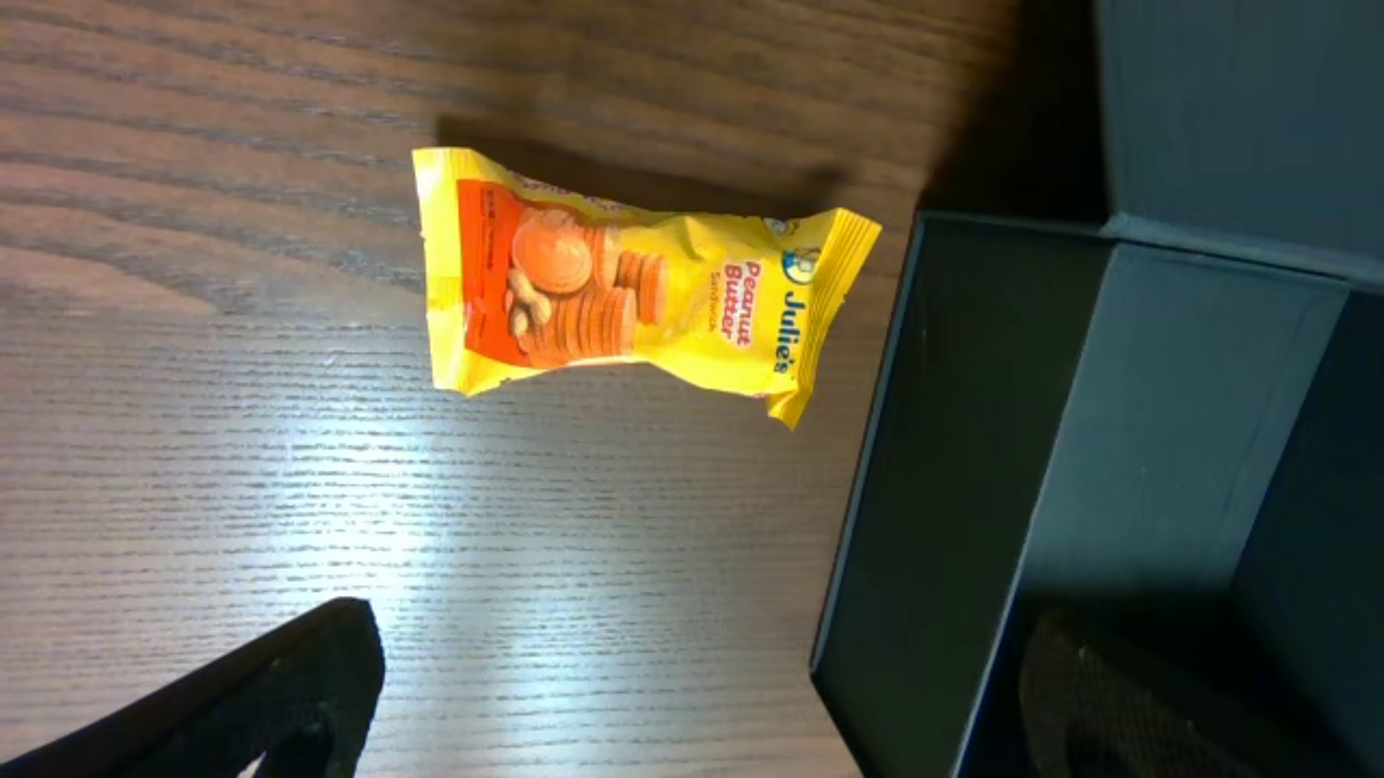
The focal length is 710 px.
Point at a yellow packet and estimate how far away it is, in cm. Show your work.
Position in the image: (578, 279)
Endpoints: (426, 265), (828, 330)
Size in pixels = √((828 − 426)² + (330 − 265)²) = 407 px
True size ≈ 11.2 cm
Distance from the camera = focal length × true size ÷ size in pixels = 710 × 11.2 ÷ 407 = 19.5 cm
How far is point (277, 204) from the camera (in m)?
0.185
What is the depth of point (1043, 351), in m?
0.174
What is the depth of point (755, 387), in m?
0.204
